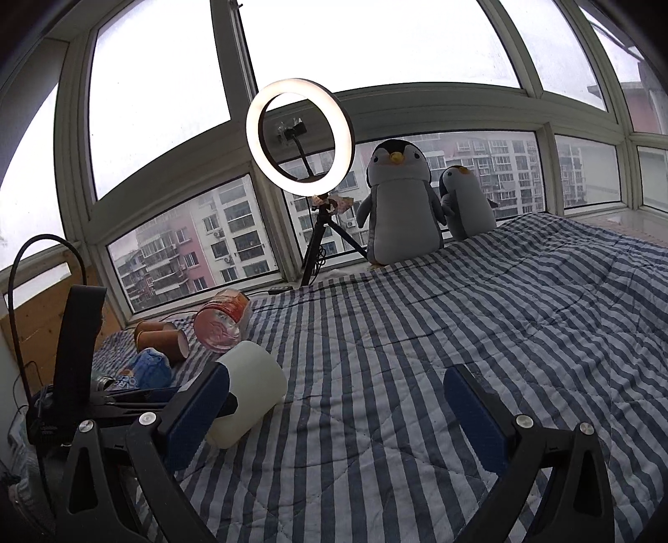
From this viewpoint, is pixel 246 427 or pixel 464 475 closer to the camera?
pixel 464 475

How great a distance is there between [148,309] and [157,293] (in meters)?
0.091

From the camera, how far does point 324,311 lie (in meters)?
0.435

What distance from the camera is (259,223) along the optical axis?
68.3 centimetres

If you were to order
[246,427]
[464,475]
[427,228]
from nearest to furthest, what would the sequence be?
[464,475] < [246,427] < [427,228]

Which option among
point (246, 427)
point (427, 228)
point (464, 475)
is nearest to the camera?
point (464, 475)

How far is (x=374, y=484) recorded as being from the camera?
5.77 inches

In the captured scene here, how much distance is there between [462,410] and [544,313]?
26.8cm

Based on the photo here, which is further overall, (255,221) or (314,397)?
(255,221)

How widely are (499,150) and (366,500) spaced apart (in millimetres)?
870

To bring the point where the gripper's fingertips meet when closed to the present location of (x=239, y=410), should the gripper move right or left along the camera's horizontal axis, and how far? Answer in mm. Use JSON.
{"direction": "left", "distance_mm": 84}

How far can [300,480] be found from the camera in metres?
0.162

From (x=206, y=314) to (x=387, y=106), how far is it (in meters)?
0.595

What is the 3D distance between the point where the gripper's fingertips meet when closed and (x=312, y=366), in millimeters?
188

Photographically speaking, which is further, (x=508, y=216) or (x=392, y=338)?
(x=508, y=216)

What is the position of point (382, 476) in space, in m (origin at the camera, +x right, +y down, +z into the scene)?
(0.035, 0.137, 0.151)

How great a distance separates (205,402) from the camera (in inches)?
3.29

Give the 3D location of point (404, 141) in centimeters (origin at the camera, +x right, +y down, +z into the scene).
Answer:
(16.1, -34.2, 50.7)

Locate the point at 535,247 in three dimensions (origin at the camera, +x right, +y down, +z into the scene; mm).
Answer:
(397, -83, 390)

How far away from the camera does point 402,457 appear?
0.531 feet

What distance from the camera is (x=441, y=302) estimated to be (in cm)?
35.7

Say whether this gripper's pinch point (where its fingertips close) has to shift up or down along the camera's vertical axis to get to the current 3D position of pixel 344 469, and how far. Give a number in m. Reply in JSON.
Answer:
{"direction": "down", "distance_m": 0.104}

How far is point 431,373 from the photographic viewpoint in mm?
238

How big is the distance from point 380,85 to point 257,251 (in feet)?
1.950

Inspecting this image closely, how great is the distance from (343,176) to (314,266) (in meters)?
0.206

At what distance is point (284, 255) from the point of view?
64.6cm

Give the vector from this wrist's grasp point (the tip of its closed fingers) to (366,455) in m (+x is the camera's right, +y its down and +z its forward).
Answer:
(0.024, 0.095, 0.044)
